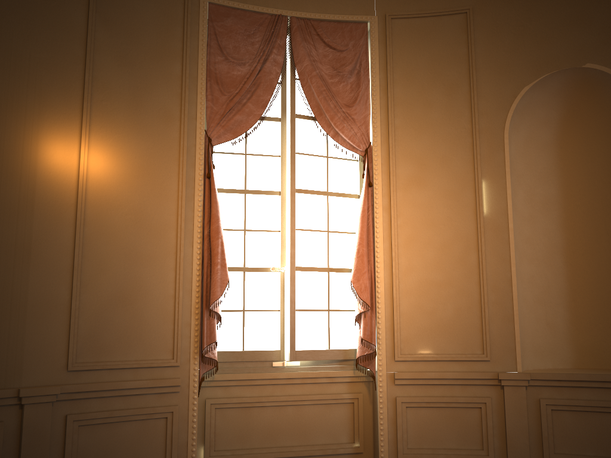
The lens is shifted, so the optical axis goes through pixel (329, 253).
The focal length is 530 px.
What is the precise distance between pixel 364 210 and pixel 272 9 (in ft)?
5.89

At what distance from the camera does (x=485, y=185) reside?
4.07 meters

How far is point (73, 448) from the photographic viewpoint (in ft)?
10.6

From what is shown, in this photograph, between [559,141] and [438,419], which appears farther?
[559,141]

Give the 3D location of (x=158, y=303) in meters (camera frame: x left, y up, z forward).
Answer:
(1.18, -0.34, 3.63)

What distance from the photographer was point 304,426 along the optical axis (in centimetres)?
406

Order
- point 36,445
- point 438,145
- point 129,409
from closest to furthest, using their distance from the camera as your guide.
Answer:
1. point 36,445
2. point 129,409
3. point 438,145

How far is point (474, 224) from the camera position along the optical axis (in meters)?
4.05

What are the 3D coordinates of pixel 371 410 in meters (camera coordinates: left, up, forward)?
(-0.33, -1.24, 4.19)

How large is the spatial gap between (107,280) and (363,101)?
2.36m

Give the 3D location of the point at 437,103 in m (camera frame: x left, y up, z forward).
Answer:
(-0.86, 1.20, 4.23)

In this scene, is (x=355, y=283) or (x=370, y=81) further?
(x=370, y=81)

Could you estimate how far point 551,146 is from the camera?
437 centimetres

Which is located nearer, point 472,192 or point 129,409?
point 129,409

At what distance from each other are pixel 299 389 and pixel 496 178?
7.29ft

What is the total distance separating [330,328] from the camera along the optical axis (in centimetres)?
415

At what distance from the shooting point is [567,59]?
400 centimetres

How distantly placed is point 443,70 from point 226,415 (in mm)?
3188

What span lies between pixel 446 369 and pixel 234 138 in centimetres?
237

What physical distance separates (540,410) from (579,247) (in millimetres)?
1346

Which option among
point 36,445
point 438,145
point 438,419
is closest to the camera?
point 36,445

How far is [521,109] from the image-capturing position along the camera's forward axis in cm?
421

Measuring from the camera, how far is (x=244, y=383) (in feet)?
13.1
